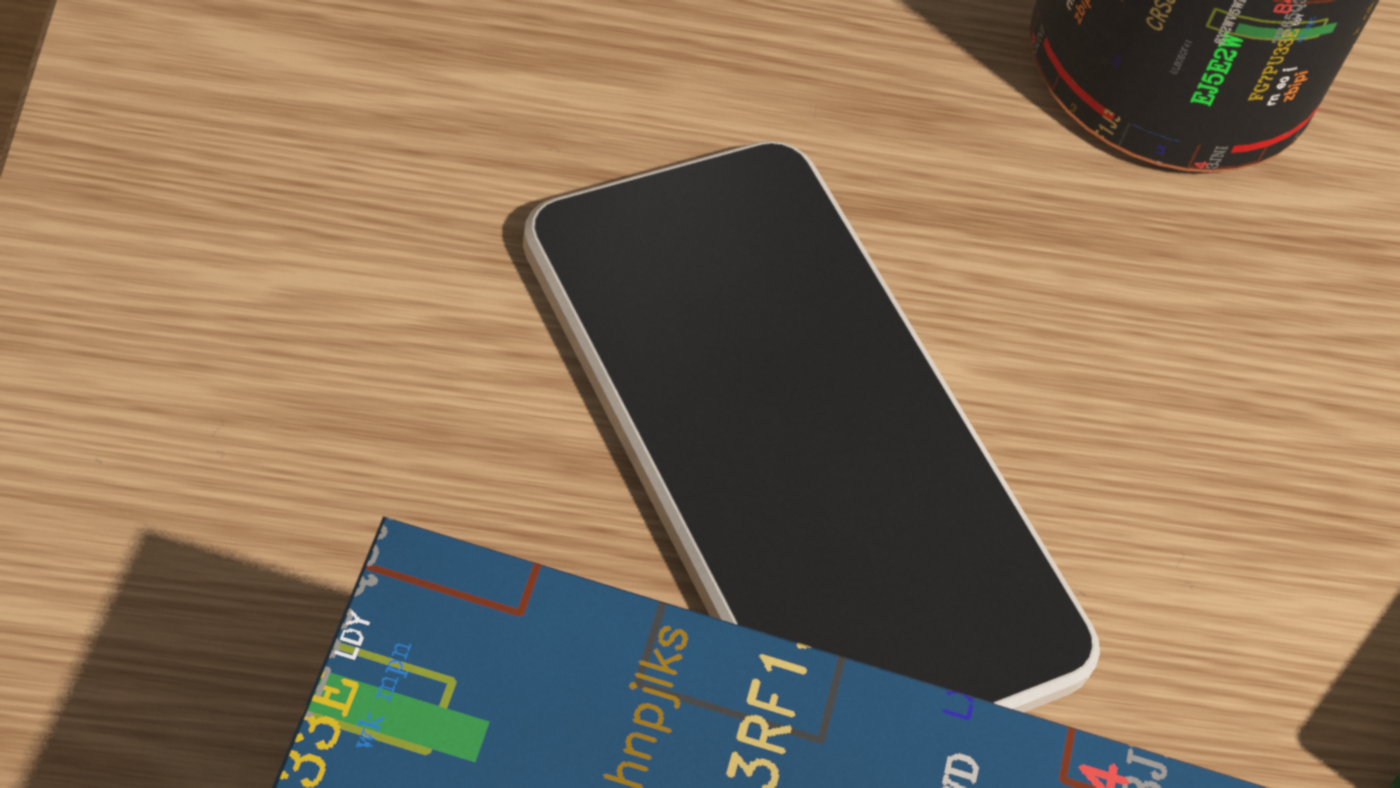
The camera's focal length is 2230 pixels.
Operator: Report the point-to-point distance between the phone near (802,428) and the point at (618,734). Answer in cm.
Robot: About 12.0cm, straight-line.
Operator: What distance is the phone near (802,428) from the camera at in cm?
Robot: About 47.2cm from the camera.
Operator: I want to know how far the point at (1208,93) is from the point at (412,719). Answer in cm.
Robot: Close to 25.3cm.
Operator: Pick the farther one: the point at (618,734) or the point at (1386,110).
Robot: Looks like the point at (1386,110).
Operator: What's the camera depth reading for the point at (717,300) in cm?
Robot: Maybe 48.7cm.
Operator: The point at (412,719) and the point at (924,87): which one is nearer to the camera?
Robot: It's the point at (412,719).
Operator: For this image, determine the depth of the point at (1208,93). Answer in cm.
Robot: It's roughly 51.3cm from the lens.
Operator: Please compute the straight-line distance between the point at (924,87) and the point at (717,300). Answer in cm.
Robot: Just about 9.3cm.
